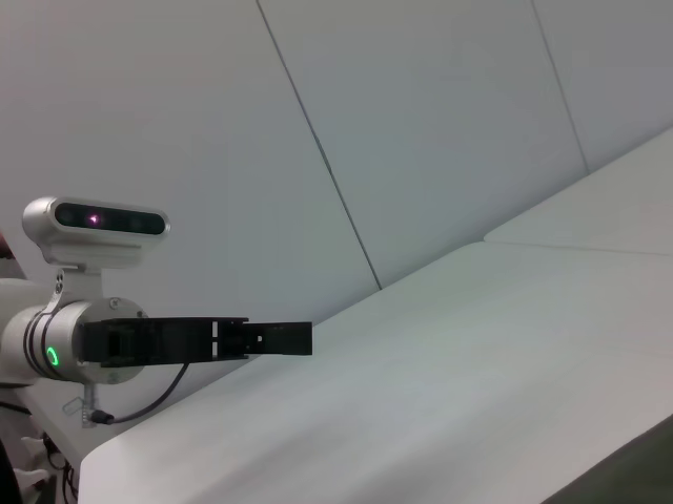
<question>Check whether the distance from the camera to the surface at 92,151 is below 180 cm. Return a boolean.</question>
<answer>True</answer>
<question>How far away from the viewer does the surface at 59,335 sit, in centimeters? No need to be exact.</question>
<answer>41 cm</answer>
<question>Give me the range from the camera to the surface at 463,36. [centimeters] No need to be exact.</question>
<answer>94 cm</answer>
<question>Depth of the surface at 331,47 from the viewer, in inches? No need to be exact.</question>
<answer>35 in</answer>
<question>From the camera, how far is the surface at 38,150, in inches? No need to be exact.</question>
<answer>31 in</answer>
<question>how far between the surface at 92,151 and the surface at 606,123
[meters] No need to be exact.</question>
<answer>0.78 m</answer>
